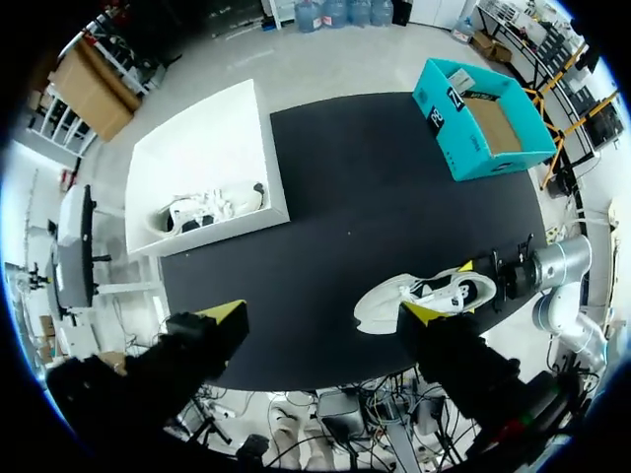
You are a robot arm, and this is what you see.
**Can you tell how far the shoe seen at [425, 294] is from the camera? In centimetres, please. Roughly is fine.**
32

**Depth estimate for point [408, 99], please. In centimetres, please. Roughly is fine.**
46

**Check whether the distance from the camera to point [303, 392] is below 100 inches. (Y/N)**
Y

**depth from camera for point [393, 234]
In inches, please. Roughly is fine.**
17

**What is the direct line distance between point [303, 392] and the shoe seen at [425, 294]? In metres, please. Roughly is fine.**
1.24

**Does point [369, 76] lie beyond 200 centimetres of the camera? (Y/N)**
N

